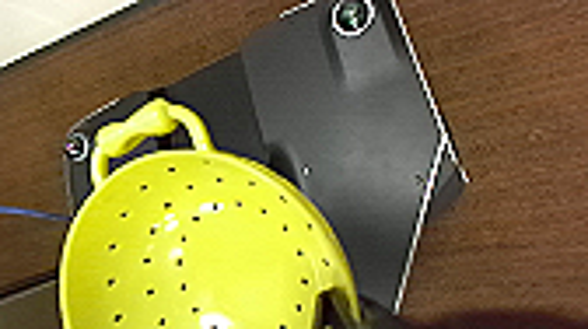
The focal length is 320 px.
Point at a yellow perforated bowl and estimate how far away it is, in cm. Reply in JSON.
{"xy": [201, 253], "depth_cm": 15.7}
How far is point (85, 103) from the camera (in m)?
0.84
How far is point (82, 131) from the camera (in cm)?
62.1
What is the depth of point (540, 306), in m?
0.54
